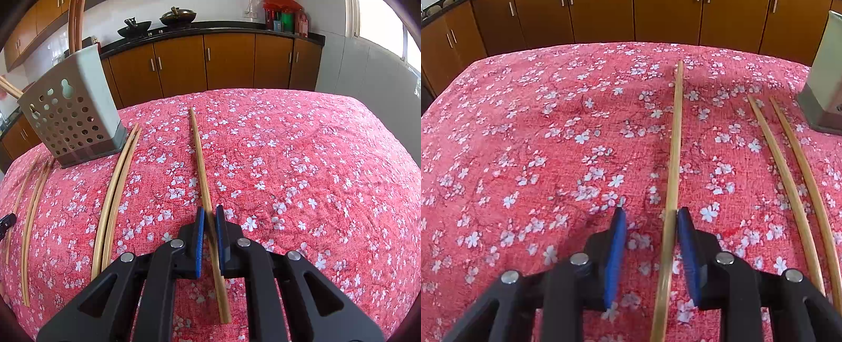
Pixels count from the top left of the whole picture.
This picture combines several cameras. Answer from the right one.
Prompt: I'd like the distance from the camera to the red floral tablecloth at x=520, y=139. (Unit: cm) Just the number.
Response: 17.5

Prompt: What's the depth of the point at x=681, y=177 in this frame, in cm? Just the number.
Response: 14.5

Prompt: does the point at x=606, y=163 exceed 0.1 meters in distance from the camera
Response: Yes.

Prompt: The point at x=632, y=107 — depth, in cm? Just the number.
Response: 18.7

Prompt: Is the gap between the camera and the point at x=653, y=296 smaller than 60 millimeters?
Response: No.

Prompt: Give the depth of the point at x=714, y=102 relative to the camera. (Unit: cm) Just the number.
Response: 18.7

